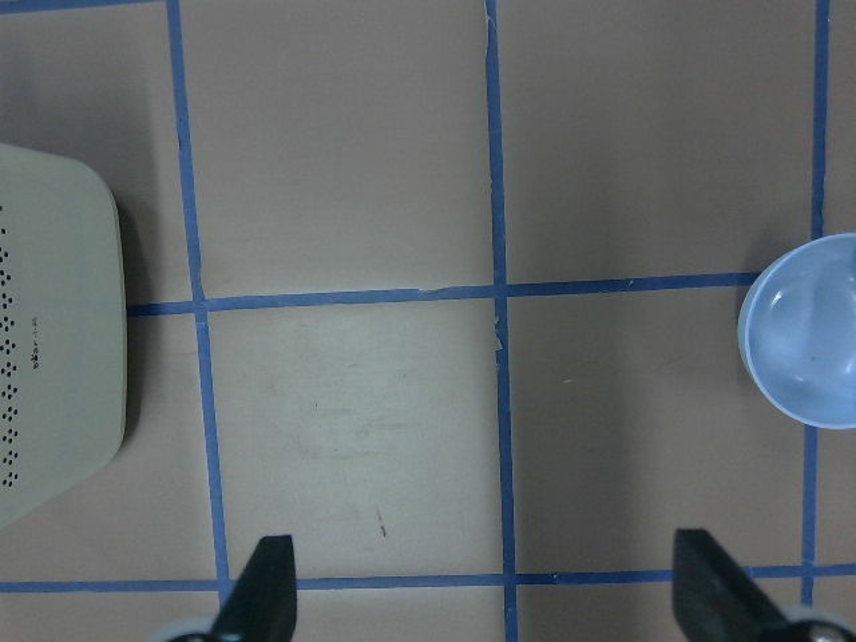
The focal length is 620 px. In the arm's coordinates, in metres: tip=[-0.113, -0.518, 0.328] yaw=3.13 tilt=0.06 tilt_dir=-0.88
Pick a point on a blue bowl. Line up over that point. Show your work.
Blue bowl: pixel (797, 313)
Going straight down, the gripper lands at: (467, 368)
Gap right in the image: about 0.250 m
Gap up in the image: about 0.038 m
Image right, in the arm's axes = (cos(yaw), sin(yaw)) = (cos(3.13), sin(3.13)) = (-1.000, 0.012)
Image up, in the arm's axes = (-sin(yaw), cos(yaw)) = (-0.012, -1.000)
Move = gap right * image right + gap up * image up = 0.250 * (-1.000, 0.012) + 0.038 * (-0.012, -1.000) = (-0.250, -0.035) m
Target = tip + move = (-0.113, -0.518) + (-0.250, -0.035) = (-0.363, -0.553) m
Length of the move = sqrt((-0.250)^2 + (-0.035)^2) = 0.252 m
Already lined up (within 0.02 m)? 0.252 >= 0.02, so no
